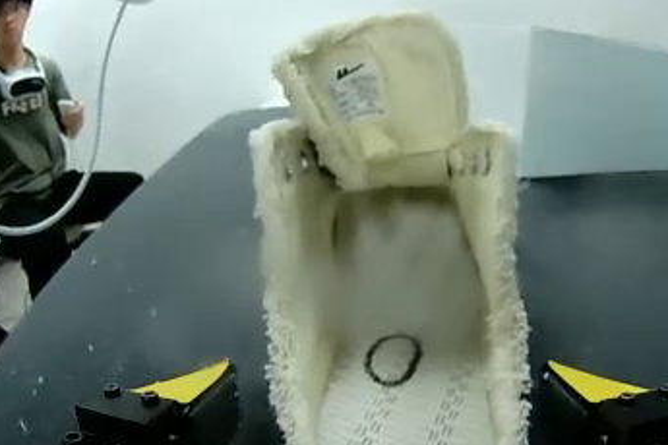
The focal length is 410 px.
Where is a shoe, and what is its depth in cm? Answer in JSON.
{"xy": [392, 329], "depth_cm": 17.7}
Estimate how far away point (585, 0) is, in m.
1.09
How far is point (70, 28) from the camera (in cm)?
104.3
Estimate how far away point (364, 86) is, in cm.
19.2
